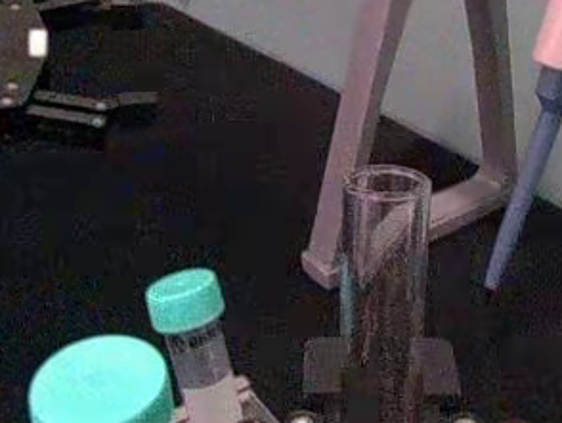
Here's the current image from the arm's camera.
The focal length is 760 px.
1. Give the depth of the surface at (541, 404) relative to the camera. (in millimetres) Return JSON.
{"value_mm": 349}
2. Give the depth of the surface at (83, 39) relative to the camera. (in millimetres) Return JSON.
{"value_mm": 814}
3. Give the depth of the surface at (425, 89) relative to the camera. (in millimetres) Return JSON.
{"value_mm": 569}
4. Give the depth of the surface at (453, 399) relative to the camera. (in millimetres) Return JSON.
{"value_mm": 145}
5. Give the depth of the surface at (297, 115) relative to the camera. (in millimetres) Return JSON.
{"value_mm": 623}
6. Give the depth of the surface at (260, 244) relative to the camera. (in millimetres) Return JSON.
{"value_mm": 469}
